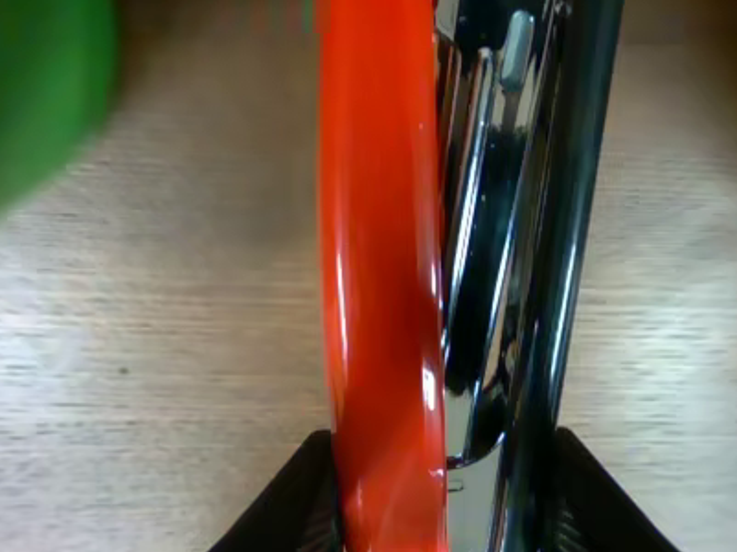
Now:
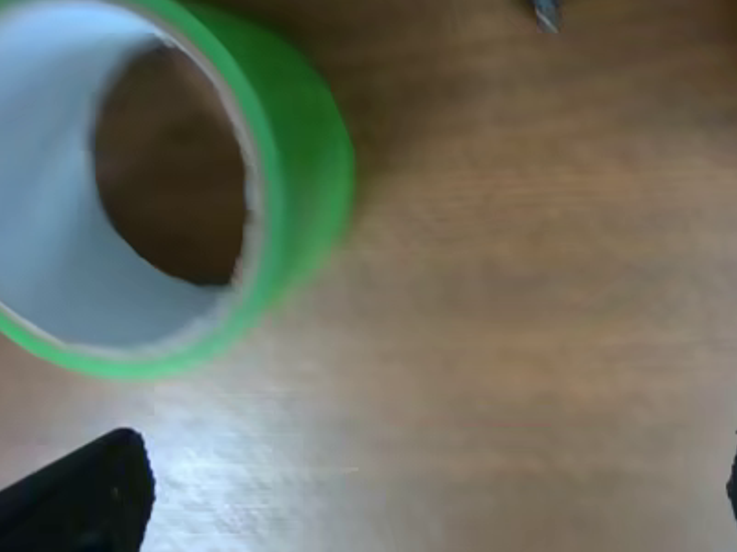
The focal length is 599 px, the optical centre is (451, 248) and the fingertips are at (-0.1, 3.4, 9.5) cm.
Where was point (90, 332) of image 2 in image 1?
out of view
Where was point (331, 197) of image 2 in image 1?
[56, 90]
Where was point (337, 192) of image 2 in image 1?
[66, 81]
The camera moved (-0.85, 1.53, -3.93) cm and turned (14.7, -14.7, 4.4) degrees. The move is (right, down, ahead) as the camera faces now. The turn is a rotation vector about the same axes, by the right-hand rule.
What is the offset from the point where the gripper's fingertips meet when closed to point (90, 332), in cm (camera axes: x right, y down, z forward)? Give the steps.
Match in image 1: out of view, so can't triangulate
Estimated depth ≈ 14.6 cm
Right of the camera = (x - centre x) × depth / focal length = (90 - 451) × 14.6 / 599 = -8.8 cm
Down from the camera = (y - centre y) × depth / focal length = (332 - 248) × 14.6 / 599 = 2.0 cm
From the fingertips = (right, down, depth) - fingertips = (-8.8, 2.0, 14.6) - (-0.1, 3.4, 9.5) = (-8.7, -1.4, 5.1) cm
If I closed now, would that point be between the fingertips? no
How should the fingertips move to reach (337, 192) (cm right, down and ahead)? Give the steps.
Match in image 1: (66, 81)
Lens distortion: small
With the camera's turn undone = (66, 81) rotated by (-14.7, 14.7, -4.4) degrees = (260, 269)
Shift in x = 260 - 337 = -77 px
Pixels from centre = 260 - 451 = -191 px
Depth = (focal length × move right - pixels from centre × move ahead) / shift = (599 × (-0.85) - (-191) × (-3.93)) / (-77) = (-509.15 - 750.63) / (-77) = -1259.78 / (-77) = 16.4 cm
Right of the camera = (x - centre x) × depth / focal length = (337 - 451) × 16.4 / 599 = -3.1 cm
Down from the camera = (y - centre y) × depth / focal length = (192 - 248) × 16.4 / 599 = -1.5 cm
From the fingertips = (right, down, depth) - fingertips = (-3.1, -1.5, 16.4) - (-0.1, 3.4, 9.5) = (-3.0, -4.9, 6.9) cm
If I closed now, would that point be between the fingertips? no
